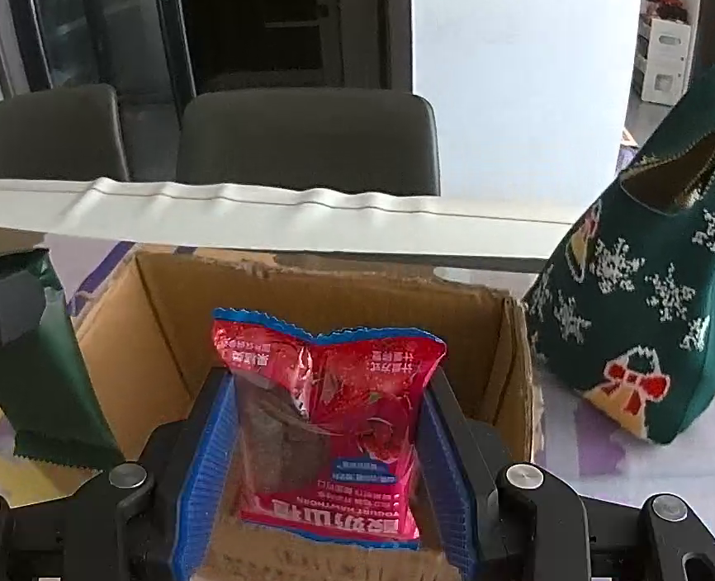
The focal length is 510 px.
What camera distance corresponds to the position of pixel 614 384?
0.326m

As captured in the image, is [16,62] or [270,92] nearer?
[270,92]

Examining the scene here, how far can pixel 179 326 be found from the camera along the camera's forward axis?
0.335 m

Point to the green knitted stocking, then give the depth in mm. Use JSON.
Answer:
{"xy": [656, 310], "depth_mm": 292}

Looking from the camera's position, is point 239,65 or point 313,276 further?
point 239,65

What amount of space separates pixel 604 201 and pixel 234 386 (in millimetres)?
273

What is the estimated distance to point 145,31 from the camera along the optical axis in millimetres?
1430

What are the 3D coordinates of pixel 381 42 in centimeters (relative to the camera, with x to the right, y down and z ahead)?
(7.5, -70.5, 133.2)

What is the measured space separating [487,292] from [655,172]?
5.72 inches

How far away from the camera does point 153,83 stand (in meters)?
1.555

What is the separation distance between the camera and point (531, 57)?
1164 mm

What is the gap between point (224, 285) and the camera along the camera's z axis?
29.8 cm

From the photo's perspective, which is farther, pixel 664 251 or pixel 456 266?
pixel 456 266

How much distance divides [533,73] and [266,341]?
131.3cm

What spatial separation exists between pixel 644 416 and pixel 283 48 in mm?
3372

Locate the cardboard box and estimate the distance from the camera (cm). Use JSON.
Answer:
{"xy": [343, 574], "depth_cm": 19.3}

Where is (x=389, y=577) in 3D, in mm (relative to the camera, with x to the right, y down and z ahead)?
(15, 118, 185)

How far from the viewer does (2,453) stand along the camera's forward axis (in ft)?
1.127

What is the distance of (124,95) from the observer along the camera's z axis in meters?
1.607

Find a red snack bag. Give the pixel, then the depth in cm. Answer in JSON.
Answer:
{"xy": [330, 422], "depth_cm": 11.5}
